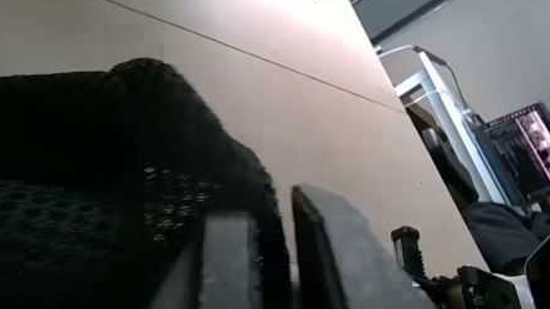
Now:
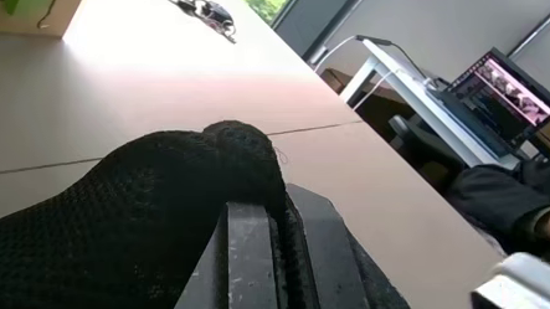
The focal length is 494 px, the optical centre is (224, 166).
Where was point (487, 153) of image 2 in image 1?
[501, 197]
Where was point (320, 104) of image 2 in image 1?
[375, 82]
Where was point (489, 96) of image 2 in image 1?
[522, 146]
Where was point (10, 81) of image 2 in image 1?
out of view
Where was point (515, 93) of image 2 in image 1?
[547, 152]
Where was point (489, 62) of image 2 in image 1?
[533, 114]
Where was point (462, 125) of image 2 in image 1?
[487, 163]
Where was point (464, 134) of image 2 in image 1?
[487, 172]
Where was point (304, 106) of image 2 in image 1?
[361, 77]
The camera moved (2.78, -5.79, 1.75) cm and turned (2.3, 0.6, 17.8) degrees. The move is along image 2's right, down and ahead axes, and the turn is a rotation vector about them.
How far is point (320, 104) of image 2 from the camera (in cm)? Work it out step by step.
Match in image 1: (375, 82)
Lens distortion: small
With the camera's turn undone = (375, 82) rotated by (-2.3, -0.6, -17.8) degrees = (339, 61)
Parallax in y = 61 - 104 = -43 px
Pixels from centre = 61 - 166 = -105 px
Depth = (focal length × move down - pixels from centre × move ahead) / parallax = (494 × (-5.79) - (-105) × 1.75) / (-43) = (-2860.26 - (-183.75)) / (-43) = -2676.51 / (-43) = 62.2 cm
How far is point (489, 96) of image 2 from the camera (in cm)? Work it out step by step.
Match in image 1: (522, 146)
Lens distortion: small
With the camera's turn undone = (522, 146) rotated by (-2.3, -0.6, -17.8) degrees = (497, 77)
Parallax in y = 77 - 96 = -19 px
Pixels from centre = 77 - 166 = -89 px
Depth = (focal length × move down - pixels from centre × move ahead) / parallax = (494 × (-5.79) - (-89) × 1.75) / (-19) = (-2860.26 - (-155.75)) / (-19) = -2704.51 / (-19) = 142.3 cm
